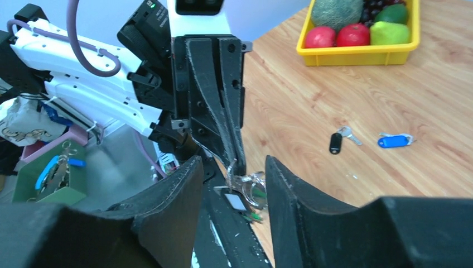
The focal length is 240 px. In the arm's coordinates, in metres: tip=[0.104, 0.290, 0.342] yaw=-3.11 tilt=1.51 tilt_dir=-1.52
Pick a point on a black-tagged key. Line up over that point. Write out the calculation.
Black-tagged key: pixel (336, 139)
Spot straight below the gripper: (251, 194)
Offset right in the picture ≈ 0.106 m
Offset up in the picture ≈ 0.199 m
Picture right, in the arm's axes = (cos(yaw), sin(yaw)) = (cos(-3.11), sin(-3.11)) = (-1.000, -0.032)
Picture up, in the arm's axes = (-sin(yaw), cos(yaw)) = (0.032, -1.000)
Move = offset right × picture right + offset up × picture up = 0.106 × (-1.000, -0.032) + 0.199 × (0.032, -1.000) = (-0.100, -0.202) m
Goal = tip + move = (0.104, 0.290) + (-0.100, -0.202) = (0.004, 0.088) m
Distance to move = √((-0.100)² + (-0.202)²) = 0.225 m
Lined up before moving (within 0.02 m)? 0.225 ≥ 0.02, so no
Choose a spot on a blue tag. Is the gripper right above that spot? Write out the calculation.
Blue tag: pixel (393, 142)
Spot straight below the gripper: (251, 194)
Offset right in the picture ≈ 0.202 m
Offset up in the picture ≈ 0.172 m
Picture right, in the arm's axes = (cos(yaw), sin(yaw)) = (cos(-3.11), sin(-3.11)) = (-1.000, -0.032)
Picture up, in the arm's axes = (-sin(yaw), cos(yaw)) = (0.032, -1.000)
Move = offset right × picture right + offset up × picture up = 0.202 × (-1.000, -0.032) + 0.172 × (0.032, -1.000) = (-0.196, -0.178) m
Goal = tip + move = (0.104, 0.290) + (-0.196, -0.178) = (-0.092, 0.112) m
Distance to move = √((-0.196)² + (-0.178)²) = 0.265 m
Lined up (within 0.02 m)? 0.265 ≥ 0.02, so no
